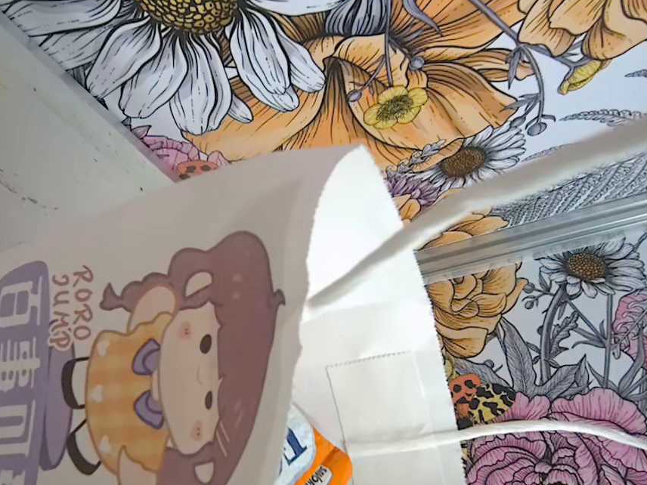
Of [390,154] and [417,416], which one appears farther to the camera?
[390,154]

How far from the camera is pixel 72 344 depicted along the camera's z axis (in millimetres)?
141

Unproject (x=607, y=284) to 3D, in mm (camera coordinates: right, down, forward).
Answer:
(389, 61, 782)

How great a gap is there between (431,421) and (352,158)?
15.5 cm

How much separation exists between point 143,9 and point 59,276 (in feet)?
1.130

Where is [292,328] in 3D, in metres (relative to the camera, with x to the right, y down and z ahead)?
(-0.007, 0.017, 0.107)

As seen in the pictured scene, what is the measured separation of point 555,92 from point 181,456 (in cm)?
58.7

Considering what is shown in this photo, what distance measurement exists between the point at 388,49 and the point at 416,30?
0.091 ft

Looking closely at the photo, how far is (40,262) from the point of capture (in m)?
0.163

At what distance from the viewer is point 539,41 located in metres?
0.535

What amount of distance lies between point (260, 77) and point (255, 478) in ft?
1.510

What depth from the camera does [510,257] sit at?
0.838 m

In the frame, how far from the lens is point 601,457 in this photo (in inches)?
27.51

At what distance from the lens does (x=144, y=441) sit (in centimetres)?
11.7

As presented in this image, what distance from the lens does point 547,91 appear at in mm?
592

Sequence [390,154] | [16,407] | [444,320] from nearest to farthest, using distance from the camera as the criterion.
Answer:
[16,407] < [390,154] < [444,320]

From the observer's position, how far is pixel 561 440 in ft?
2.365

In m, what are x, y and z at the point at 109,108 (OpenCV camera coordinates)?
(-0.224, -0.129, 0.518)

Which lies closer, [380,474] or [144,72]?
[380,474]

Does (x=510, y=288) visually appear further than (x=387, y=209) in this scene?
Yes

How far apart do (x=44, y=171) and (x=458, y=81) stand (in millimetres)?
405

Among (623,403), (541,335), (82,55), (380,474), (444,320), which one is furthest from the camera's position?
(444,320)

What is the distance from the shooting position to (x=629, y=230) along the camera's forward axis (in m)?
0.798
